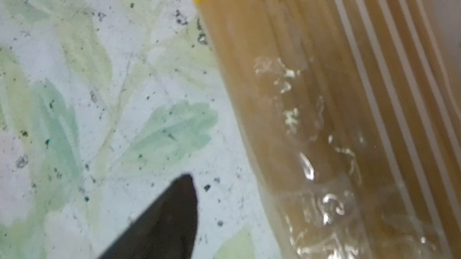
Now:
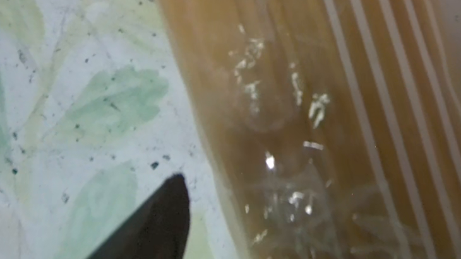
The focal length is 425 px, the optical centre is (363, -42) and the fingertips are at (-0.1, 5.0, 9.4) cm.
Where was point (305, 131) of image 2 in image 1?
[335, 141]
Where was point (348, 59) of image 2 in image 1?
[368, 83]
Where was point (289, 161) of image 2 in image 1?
[323, 168]
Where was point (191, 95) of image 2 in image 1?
[239, 120]
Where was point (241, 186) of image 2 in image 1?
[281, 196]
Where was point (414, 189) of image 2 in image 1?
[427, 188]
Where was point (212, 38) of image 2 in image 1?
[257, 70]
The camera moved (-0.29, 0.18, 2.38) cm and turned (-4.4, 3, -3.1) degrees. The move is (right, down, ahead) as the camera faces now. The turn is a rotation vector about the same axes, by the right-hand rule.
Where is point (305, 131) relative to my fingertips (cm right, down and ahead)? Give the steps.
Match in image 1: (335, 141)
Lens distortion: small, but non-square pixels can throw off triangulation
Depth ≈ 9.2 cm
Right of the camera ≈ -1.3 cm
Down from the camera ≈ 3.5 cm
Offset = (right, down, depth) - fingertips = (-1.3, 3.5, 9.2) - (-0.1, 5.0, 9.4) = (-1.2, -1.5, -0.2) cm
If I closed now, would that point be between the fingertips? maybe
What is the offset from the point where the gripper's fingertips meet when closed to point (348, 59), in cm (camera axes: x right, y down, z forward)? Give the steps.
Match in image 1: (368, 83)
Lens distortion: small, but non-square pixels can throw off triangulation
Depth ≈ 9.0 cm
Right of the camera = (x - centre x) * depth / focal length = (348 - 363) * 9.0 / 425 = -0.3 cm
Down from the camera = (y - centre y) * depth / focal length = (59 - (-42)) * 9.0 / 425 = 2.1 cm
Offset = (right, down, depth) - fingertips = (-0.3, 2.1, 9.0) - (-0.1, 5.0, 9.4) = (-0.2, -2.9, -0.4) cm
If I closed now, would that point be between the fingertips? no
